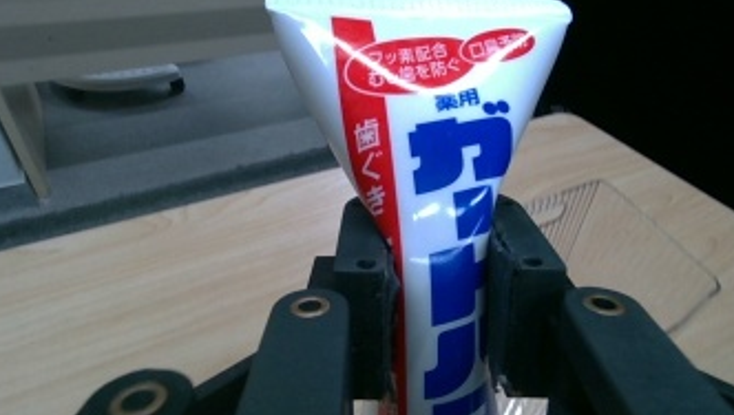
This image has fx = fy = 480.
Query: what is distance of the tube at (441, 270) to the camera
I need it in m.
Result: Somewhere near 0.087 m.
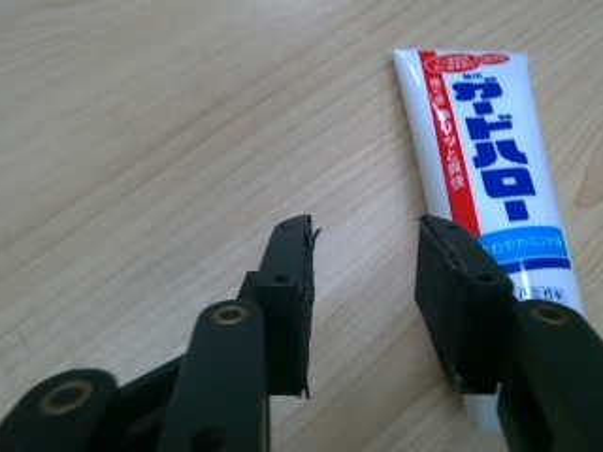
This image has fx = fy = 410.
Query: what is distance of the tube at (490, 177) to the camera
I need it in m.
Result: Somewhere near 0.132 m.
